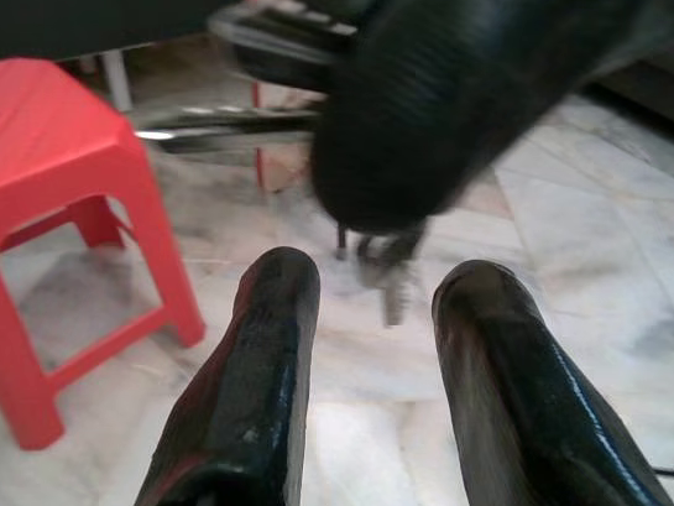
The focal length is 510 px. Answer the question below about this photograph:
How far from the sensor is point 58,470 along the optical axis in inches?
28.91

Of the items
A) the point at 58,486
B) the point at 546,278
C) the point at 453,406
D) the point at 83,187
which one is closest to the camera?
the point at 453,406

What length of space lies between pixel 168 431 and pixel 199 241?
1.01 meters

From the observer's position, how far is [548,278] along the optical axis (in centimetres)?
112.1

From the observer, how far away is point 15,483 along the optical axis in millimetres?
718

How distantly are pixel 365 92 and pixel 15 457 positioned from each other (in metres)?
0.90

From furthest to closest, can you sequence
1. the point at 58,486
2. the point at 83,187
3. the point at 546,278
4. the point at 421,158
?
the point at 546,278 > the point at 58,486 > the point at 83,187 > the point at 421,158

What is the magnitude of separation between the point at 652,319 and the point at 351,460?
74.2 cm

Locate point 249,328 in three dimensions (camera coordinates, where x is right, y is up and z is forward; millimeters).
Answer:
(-12, -11, 70)

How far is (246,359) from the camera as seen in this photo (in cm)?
6.4

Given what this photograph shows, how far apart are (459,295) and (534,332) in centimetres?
1.9

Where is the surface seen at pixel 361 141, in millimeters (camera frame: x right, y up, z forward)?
(3, 14, 65)

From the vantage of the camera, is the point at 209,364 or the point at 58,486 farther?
the point at 58,486

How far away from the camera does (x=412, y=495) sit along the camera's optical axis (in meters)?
0.75

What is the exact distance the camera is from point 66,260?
96.3 centimetres

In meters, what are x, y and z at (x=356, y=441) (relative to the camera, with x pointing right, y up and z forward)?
(0.031, -0.303, 0.801)

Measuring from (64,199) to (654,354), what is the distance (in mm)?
1076

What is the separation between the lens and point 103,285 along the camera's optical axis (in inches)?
36.86

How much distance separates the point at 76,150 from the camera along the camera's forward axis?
1.862 ft

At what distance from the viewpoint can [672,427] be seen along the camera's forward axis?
87.7cm

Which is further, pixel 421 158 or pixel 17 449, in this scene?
pixel 17 449

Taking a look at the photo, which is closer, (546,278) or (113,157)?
(113,157)

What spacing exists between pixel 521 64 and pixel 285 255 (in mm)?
57
